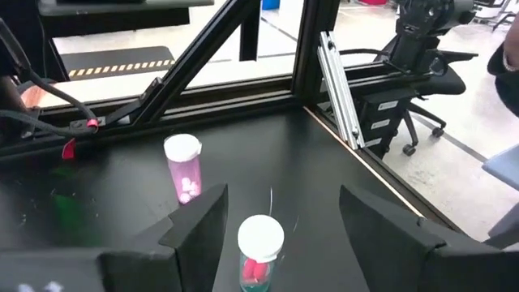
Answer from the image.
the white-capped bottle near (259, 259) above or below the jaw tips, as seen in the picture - below
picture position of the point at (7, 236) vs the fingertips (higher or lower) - lower
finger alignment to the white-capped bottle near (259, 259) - left: 1 cm and down: 5 cm
